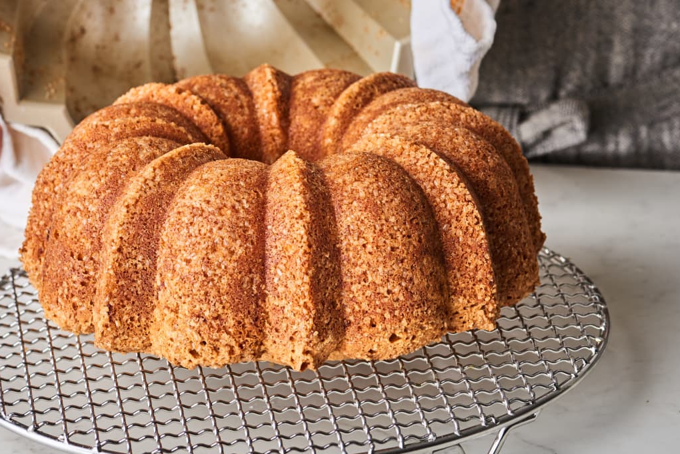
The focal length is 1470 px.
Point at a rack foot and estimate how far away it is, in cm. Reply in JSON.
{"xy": [492, 449], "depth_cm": 60.9}
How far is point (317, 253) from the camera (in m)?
0.61
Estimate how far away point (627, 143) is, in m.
1.03
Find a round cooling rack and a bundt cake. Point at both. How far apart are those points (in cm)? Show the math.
Round cooling rack: at (274, 395), depth ≈ 62.6 cm
Bundt cake: at (281, 221), depth ≈ 61.7 cm
Offset across the image ≈ 7.4 cm
Depth offset = 62.6 − 61.7 = 0.9 cm
Straight-line distance = √(offset across the image² + depth offset²) = √(7.4² + 0.9²) = 7.5 cm
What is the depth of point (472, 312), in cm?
64.3
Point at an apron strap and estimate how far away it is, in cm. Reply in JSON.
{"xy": [631, 99], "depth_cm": 102.9}
